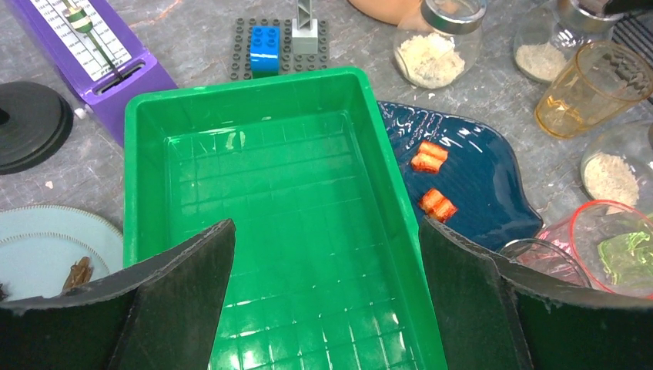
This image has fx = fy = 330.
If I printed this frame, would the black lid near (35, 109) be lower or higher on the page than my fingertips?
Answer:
higher
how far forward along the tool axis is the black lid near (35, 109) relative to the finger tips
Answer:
21.8 cm
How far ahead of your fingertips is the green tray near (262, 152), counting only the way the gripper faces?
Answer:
19.1 cm
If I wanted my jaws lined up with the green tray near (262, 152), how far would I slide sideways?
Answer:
left 7.6 cm
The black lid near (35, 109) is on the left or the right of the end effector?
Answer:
left
